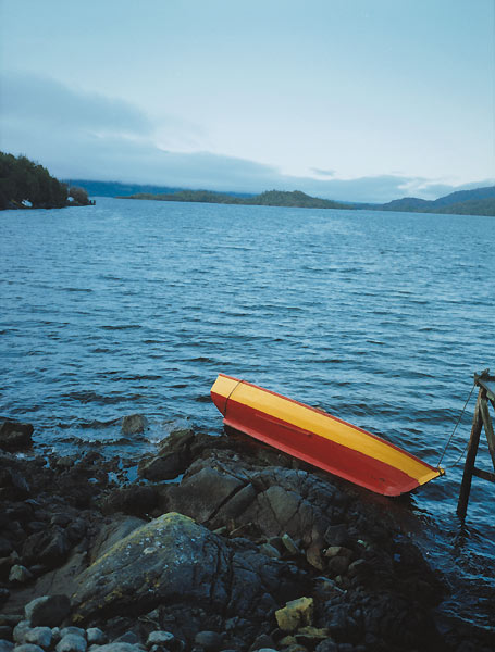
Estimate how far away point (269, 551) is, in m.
8.22
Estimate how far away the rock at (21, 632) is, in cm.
589.8
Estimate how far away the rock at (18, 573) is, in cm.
714.5
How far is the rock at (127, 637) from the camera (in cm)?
592.2
